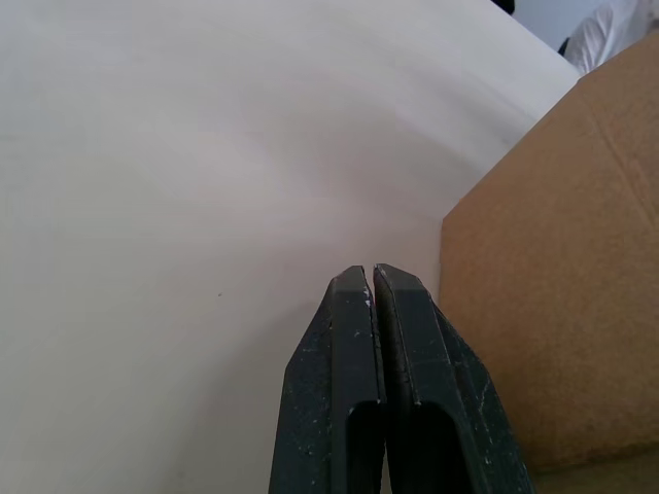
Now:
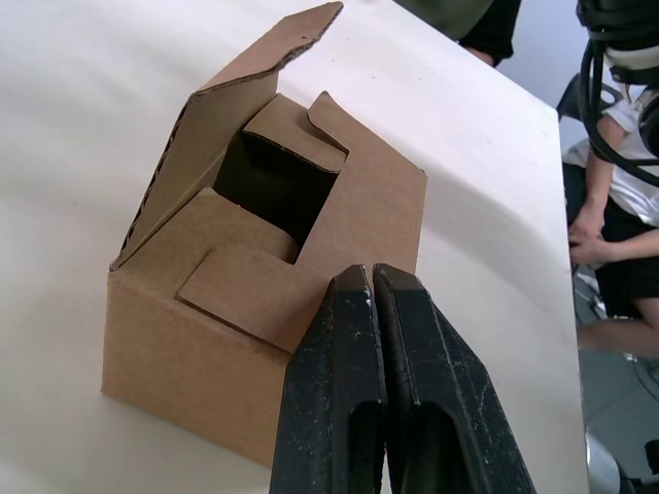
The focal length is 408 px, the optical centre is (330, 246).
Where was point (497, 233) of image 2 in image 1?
hidden
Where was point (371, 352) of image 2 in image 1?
on the gripper
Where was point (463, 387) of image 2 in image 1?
on the gripper
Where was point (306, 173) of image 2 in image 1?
out of view
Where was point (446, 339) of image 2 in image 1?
on the gripper
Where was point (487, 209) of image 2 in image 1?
hidden
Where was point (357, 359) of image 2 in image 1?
on the gripper
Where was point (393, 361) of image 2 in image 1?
on the gripper
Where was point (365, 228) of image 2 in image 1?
out of view
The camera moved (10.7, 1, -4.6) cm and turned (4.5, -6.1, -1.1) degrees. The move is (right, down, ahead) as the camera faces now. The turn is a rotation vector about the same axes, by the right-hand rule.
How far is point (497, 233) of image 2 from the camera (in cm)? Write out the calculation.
In image 1: hidden, so can't triangulate
Depth ≈ 30.4 cm
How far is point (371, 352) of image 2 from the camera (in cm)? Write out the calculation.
In image 1: it moves with the camera, so can't triangulate
Depth ≈ 6.4 cm
